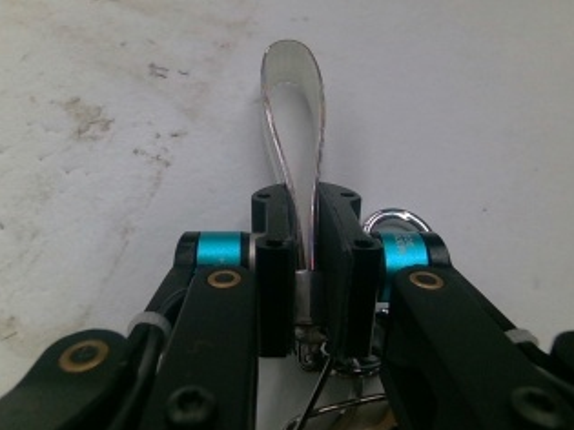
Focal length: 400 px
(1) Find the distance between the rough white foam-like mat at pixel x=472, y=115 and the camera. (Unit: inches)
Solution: 5.5 inches
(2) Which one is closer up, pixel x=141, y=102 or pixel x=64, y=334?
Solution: pixel x=64, y=334
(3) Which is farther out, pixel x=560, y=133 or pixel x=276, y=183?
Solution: pixel x=560, y=133
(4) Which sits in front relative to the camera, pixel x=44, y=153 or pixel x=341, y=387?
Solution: pixel x=341, y=387
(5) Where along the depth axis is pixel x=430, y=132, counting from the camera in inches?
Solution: 5.3 inches
